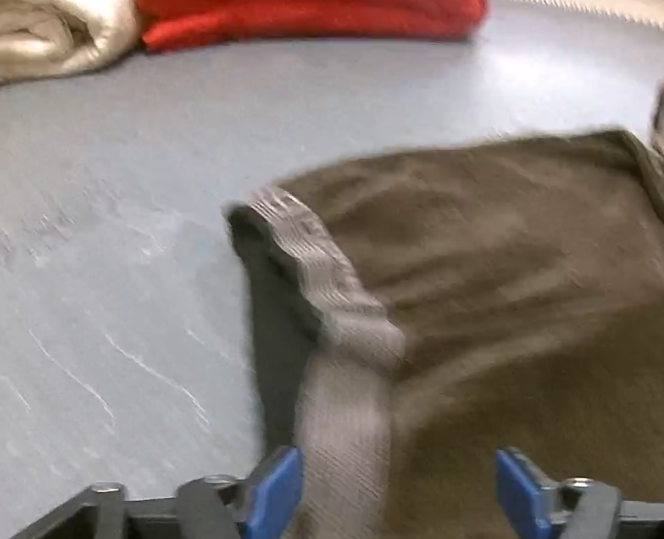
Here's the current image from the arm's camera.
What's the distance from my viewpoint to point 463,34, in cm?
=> 78.1
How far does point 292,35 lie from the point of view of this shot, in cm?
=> 77.2
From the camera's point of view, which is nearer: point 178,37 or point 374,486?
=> point 374,486
